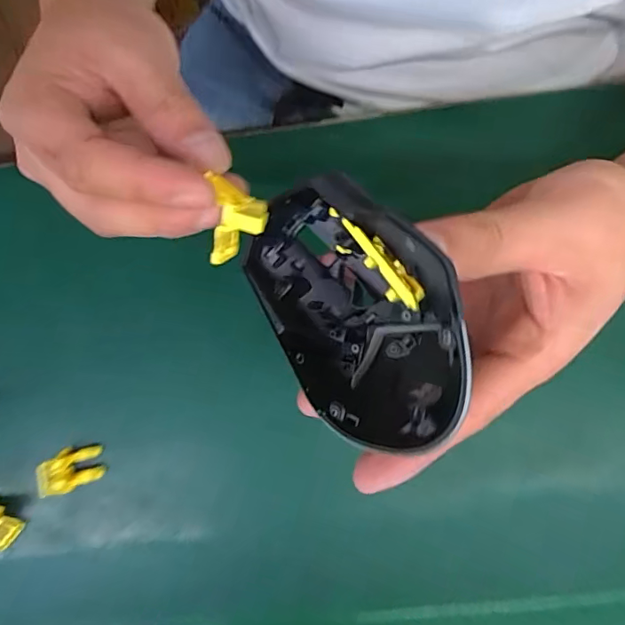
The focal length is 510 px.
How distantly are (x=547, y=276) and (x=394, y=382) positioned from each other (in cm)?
7.4

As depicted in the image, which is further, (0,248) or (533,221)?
(0,248)

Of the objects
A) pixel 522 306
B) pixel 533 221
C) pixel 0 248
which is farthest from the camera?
pixel 0 248

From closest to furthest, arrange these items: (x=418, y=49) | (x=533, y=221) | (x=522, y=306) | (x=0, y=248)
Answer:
(x=533, y=221) → (x=522, y=306) → (x=418, y=49) → (x=0, y=248)

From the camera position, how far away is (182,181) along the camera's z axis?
0.606 feet

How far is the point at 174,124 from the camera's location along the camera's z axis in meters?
0.20

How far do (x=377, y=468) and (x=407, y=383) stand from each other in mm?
37

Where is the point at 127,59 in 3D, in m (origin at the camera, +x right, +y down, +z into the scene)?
(-0.076, -0.104, 0.202)

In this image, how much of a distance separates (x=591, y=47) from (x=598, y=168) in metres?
0.20

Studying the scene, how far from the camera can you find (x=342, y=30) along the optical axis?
0.31 meters

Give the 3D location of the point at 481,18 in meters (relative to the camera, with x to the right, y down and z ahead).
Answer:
(0.086, -0.150, 0.257)

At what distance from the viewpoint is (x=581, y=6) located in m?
0.25

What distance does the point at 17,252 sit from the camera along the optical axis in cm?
33.7

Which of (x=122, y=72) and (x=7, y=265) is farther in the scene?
(x=7, y=265)

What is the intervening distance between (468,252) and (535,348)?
4.6 cm

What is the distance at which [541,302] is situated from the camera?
0.676 ft

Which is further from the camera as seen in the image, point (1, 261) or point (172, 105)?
point (1, 261)

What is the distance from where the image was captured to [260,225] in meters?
0.20

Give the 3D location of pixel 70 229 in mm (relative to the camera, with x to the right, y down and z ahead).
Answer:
(-166, -57, 345)

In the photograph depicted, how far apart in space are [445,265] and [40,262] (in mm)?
282

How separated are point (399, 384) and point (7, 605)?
0.28 metres

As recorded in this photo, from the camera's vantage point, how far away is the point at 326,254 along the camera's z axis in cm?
24.3

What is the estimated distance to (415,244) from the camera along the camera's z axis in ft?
0.60
